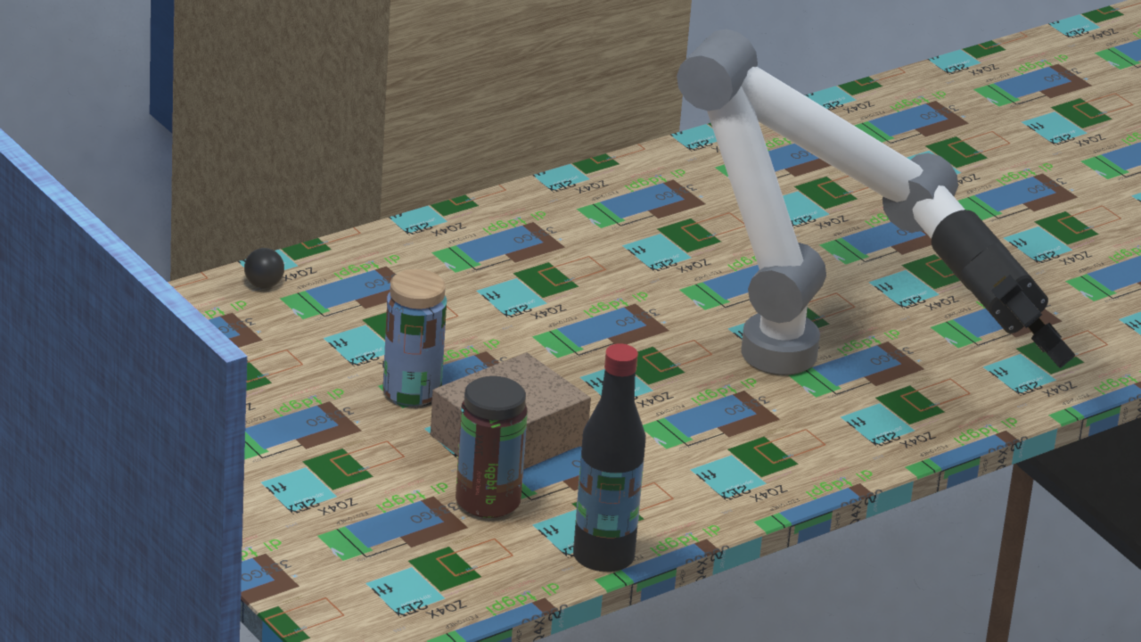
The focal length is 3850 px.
Input: For a 0.1 meters opening, is the jar @ <491, 447> narrow enough? Reply YES or NO.
Output: YES
Input: Check whether the bottle measures more than 0.08 meters from side to side. Reply YES or NO.
Output: NO
Input: What distance is the bottle from the camera at in m? No need to be exact. Leave out the unit.
Output: 3.6
